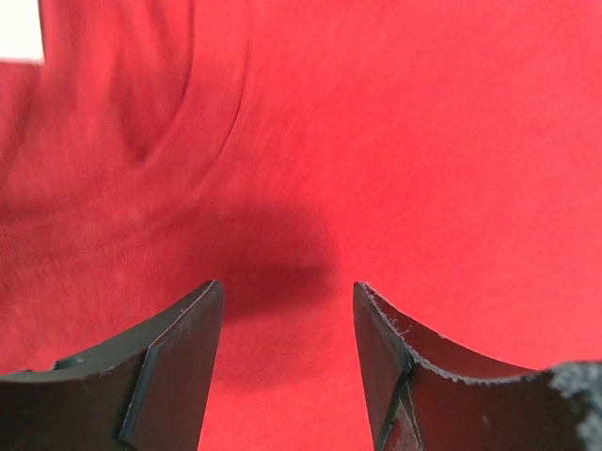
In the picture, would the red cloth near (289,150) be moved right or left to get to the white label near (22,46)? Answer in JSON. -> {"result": "left"}
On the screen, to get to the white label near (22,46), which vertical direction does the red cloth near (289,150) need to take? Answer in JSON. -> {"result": "up"}
